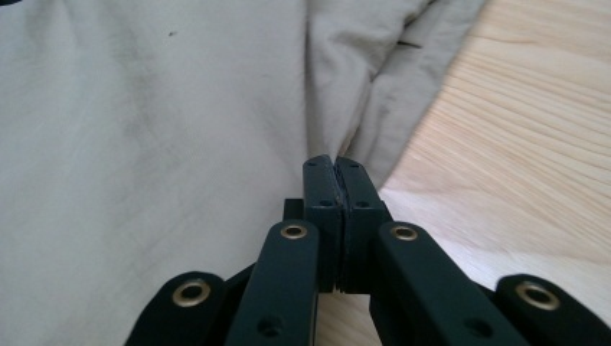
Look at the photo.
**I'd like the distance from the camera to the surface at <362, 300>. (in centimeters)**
11 cm

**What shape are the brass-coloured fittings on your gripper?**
They are round rings with a hole in the middle.

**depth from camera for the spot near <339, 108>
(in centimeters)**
12 cm

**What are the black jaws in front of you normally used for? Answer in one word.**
Gripping

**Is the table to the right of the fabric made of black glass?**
No, it's light wood grain.

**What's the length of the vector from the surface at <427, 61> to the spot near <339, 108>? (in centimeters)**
6 cm

